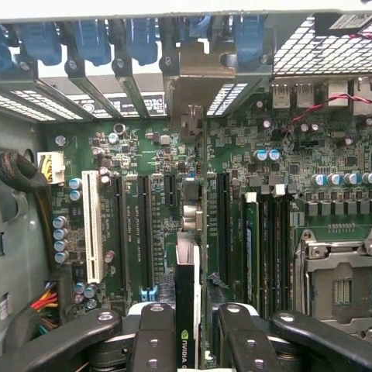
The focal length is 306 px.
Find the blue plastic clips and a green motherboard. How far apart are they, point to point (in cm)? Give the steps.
Blue plastic clips: pixel (91, 39), depth ≈ 11.5 cm
Green motherboard: pixel (292, 155), depth ≈ 24.0 cm
Difference across the image ≈ 12.8 cm
Depth difference = 24.0 − 11.5 = 12.5 cm
Straight-line distance = √(difference across the image² + depth difference²) = √(12.8² + 12.5²) = 17.9 cm
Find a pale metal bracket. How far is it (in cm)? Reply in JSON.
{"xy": [199, 77], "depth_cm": 12.7}
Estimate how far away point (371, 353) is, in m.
0.079
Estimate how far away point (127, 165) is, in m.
0.240
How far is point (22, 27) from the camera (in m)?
0.114
